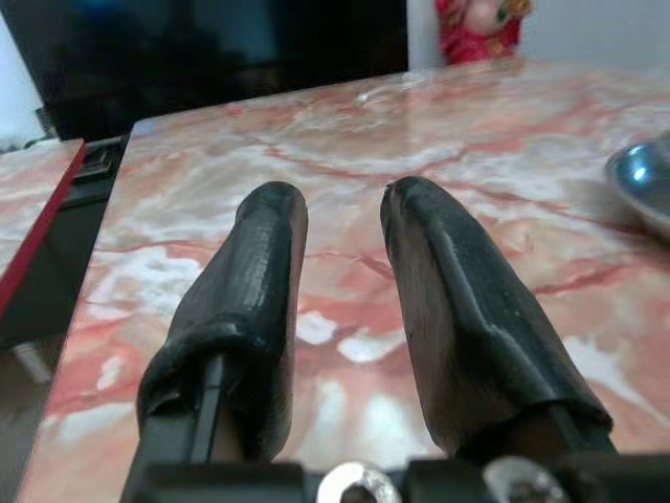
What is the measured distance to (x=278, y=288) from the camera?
66 millimetres

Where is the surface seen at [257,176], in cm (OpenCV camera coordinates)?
(-8.2, -7.7, 46.0)

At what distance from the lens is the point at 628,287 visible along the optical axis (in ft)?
0.77

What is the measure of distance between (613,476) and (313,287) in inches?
8.82

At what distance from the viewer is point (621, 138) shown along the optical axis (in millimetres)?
433

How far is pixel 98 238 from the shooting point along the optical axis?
373 mm

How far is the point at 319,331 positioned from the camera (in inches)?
9.25

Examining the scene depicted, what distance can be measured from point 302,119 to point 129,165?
263mm

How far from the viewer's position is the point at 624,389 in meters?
0.18

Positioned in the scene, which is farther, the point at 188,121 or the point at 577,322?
the point at 188,121

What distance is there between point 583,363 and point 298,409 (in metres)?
0.14

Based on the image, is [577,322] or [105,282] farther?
[105,282]

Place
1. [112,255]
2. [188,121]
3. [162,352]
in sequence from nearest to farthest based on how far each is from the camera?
[162,352] < [112,255] < [188,121]

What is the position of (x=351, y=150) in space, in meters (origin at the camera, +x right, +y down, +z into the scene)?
(0.023, -0.115, 0.499)

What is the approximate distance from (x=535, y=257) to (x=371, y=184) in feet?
0.57

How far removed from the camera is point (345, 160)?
1.536 ft

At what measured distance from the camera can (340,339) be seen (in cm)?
22.8

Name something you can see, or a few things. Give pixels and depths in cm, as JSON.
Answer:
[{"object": "metal bowl", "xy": [640, 179], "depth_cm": 28.0}]
